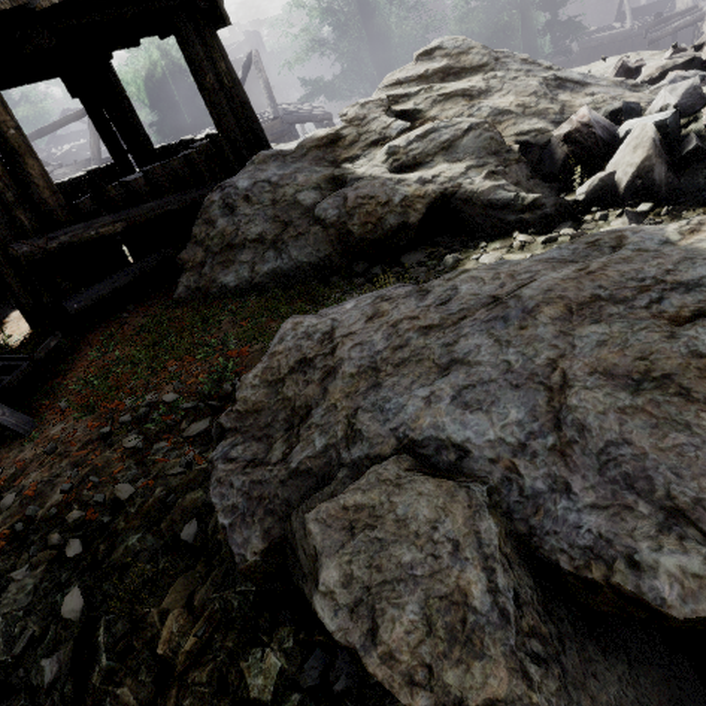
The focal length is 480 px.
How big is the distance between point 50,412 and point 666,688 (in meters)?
4.10

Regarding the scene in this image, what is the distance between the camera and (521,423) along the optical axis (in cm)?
144

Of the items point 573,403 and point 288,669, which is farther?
point 288,669

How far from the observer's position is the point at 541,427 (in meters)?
1.40

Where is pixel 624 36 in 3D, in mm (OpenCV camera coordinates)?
(23862, -27829, 40497)

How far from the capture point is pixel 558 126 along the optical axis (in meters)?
4.69

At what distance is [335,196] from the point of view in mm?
4435

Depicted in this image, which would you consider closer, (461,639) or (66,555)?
(461,639)

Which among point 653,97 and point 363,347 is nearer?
point 363,347

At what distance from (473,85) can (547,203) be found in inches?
90.7

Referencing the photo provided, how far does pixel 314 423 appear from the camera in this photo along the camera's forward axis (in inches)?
73.7

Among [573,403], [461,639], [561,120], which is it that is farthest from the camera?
[561,120]

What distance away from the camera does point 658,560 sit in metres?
1.05

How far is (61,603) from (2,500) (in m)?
1.08

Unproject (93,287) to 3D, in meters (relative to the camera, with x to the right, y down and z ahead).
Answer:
(-2.82, -0.73, 5.19)

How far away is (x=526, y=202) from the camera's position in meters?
3.91

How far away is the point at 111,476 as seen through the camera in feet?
9.56

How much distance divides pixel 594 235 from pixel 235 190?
3.93 meters

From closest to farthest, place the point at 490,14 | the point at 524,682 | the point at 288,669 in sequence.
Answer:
the point at 524,682
the point at 288,669
the point at 490,14

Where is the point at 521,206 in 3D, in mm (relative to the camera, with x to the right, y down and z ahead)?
(1415, -1233, 3938)

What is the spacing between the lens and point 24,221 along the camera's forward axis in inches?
189

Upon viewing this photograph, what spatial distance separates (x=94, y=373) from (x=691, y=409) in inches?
166

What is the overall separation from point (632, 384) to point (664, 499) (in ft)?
1.15
